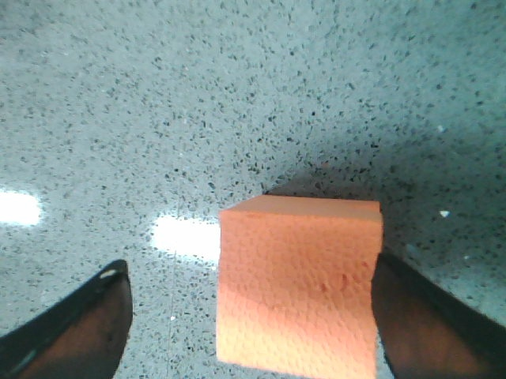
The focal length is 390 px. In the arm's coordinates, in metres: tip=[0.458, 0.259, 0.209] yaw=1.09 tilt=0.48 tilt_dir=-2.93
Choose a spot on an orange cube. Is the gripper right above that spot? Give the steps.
Orange cube: at (300, 279)
Where the gripper would land: (281, 268)
Offset right in the picture ≈ 0.006 m
Offset up in the picture ≈ -0.003 m
Picture right, in the arm's axes = (cos(yaw), sin(yaw)) = (cos(1.09), sin(1.09)) = (0.462, 0.887)
Picture up, in the arm's axes = (-sin(yaw), cos(yaw)) = (-0.887, 0.462)
Move = offset right × picture right + offset up × picture up = 0.006 × (0.462, 0.887) + (-0.003) × (-0.887, 0.462) = (0.005, 0.004) m
Goal = tip + move = (0.458, 0.259) + (0.005, 0.004) = (0.463, 0.263) m
Distance to move = √(0.005² + 0.004²) = 0.006 m
Lined up (within 0.02 m)? 0.006 < 0.02, so yes
